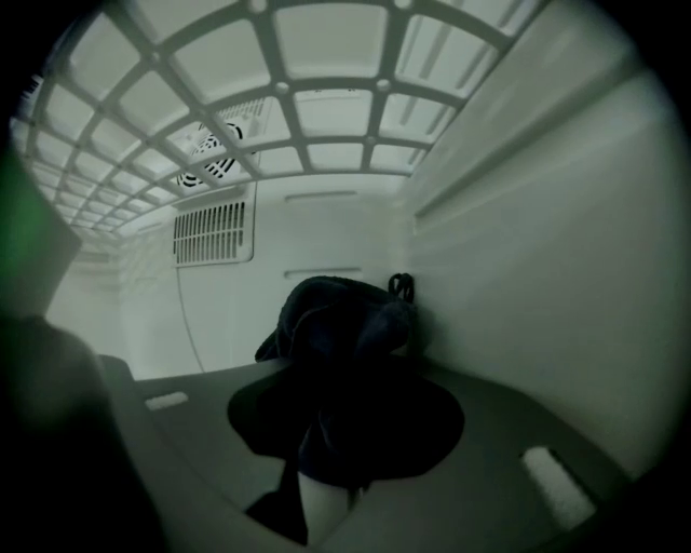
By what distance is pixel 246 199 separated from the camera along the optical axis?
0.387 ft

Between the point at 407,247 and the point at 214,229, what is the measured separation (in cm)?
16.1

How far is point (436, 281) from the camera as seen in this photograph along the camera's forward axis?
0.082 metres

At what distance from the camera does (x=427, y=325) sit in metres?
0.092

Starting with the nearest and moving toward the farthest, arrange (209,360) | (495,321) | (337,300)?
1. (495,321)
2. (337,300)
3. (209,360)

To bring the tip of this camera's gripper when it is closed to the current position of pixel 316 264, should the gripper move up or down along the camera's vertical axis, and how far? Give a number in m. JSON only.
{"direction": "up", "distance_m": 0.060}

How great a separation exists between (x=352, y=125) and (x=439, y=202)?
108 mm

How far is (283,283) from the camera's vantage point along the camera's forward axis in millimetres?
119

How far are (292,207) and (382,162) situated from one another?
0.079 meters

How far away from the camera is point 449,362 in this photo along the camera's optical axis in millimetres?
68

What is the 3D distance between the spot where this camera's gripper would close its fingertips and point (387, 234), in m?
0.091

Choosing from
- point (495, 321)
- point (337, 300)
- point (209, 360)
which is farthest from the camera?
point (209, 360)

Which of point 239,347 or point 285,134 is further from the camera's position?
point 239,347

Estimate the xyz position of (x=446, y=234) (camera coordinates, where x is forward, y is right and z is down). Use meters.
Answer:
(0.072, 0.048, -0.019)

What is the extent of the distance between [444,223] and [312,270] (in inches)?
3.57

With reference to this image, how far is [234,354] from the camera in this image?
0.381 ft

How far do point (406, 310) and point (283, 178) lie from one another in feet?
0.440

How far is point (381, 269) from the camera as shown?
4.72 inches

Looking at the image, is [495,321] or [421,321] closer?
[495,321]

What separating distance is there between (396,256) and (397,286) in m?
0.023

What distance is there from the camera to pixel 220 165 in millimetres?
103

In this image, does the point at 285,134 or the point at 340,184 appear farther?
the point at 340,184

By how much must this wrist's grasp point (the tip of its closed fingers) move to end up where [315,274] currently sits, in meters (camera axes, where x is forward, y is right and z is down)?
(0.013, -0.017, -0.052)

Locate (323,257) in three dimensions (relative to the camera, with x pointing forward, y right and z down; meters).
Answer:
(0.120, -0.019, -0.012)

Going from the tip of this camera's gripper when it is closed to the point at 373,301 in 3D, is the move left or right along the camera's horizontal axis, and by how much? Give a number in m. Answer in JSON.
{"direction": "right", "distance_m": 0.021}

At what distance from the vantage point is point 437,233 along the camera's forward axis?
7.9 cm

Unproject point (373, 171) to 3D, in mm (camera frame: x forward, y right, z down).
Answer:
(97, 16, -67)
